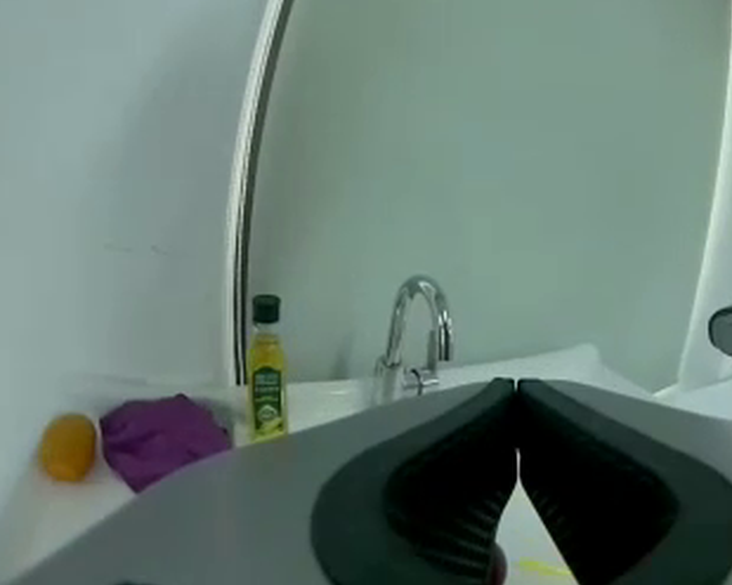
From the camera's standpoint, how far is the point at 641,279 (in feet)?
3.090

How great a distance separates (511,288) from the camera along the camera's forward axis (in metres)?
0.823

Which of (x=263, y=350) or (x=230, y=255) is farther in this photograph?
(x=230, y=255)

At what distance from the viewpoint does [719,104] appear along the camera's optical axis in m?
0.807

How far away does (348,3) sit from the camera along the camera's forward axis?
0.559 metres

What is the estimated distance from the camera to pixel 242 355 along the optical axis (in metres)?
0.743

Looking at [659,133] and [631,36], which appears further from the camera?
[659,133]

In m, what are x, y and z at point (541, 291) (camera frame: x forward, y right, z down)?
(0.849, 0.442, 0.010)

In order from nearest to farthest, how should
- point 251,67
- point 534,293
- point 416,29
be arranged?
point 251,67
point 416,29
point 534,293

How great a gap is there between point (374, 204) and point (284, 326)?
29.2cm

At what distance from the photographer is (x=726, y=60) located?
74.9cm

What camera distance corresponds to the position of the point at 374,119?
2.107 ft

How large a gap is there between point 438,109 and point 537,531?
0.793 metres

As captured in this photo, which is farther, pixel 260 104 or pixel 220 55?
pixel 260 104

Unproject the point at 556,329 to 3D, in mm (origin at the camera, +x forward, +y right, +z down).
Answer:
(900, 507, 120)

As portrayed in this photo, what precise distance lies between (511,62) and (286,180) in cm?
54.6

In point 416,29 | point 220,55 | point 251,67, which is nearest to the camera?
point 220,55

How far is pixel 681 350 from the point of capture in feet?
3.746

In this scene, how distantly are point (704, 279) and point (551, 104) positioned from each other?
1124mm

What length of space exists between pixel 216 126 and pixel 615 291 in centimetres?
108.5

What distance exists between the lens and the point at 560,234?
80.9 centimetres

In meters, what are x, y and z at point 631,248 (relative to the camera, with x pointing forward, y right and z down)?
(0.888, 0.801, -0.106)

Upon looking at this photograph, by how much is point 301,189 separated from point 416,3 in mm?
437
